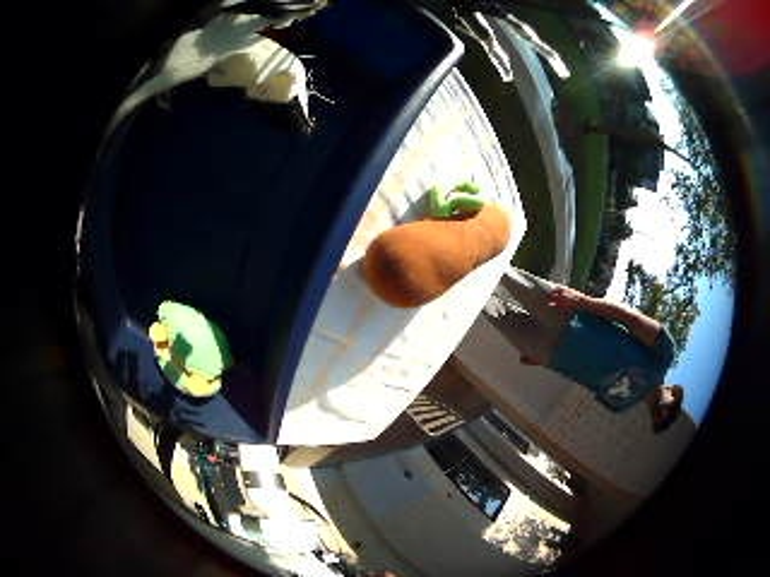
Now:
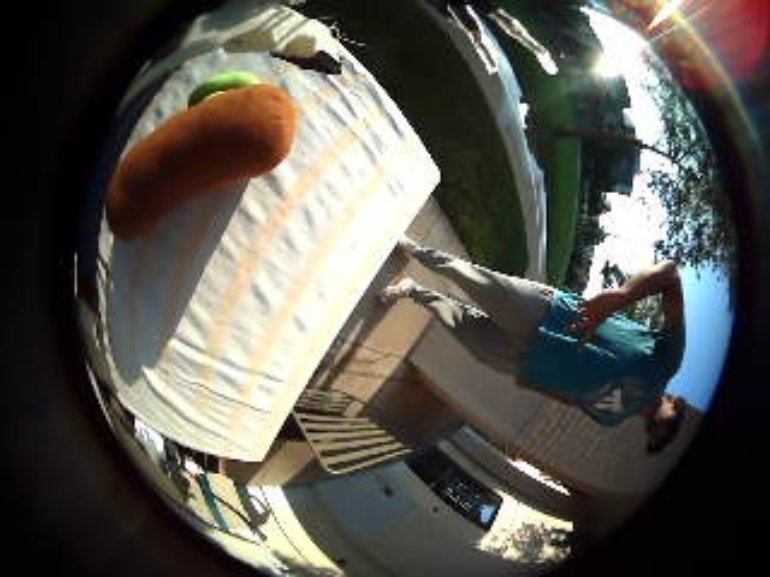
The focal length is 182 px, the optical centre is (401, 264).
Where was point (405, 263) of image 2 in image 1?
hidden
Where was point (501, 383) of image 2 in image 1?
[527, 367]
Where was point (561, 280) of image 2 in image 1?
[586, 276]
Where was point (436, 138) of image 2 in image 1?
hidden
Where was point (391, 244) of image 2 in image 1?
[499, 273]
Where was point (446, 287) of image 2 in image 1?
hidden
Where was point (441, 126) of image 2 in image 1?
hidden
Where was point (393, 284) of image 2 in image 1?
hidden
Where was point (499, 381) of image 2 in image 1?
[525, 367]
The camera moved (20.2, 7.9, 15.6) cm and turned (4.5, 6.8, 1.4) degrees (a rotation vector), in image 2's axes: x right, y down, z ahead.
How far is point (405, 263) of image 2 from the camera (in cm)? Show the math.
In image 1: hidden, so can't triangulate
Depth by eye ≈ 131.4 cm
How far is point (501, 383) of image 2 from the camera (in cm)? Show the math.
In image 1: (527, 367)
Lens distortion: too large to triangulate
Depth by eye ≈ 108.1 cm
